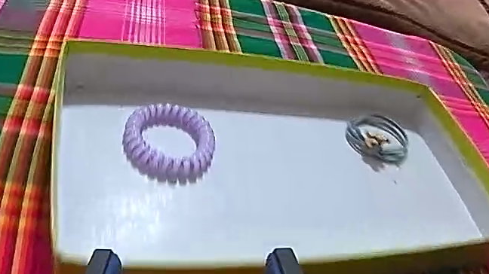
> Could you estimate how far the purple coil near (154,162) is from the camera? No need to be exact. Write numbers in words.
Twenty-four centimetres.
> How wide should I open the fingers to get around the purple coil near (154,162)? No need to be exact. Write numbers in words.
Five centimetres.
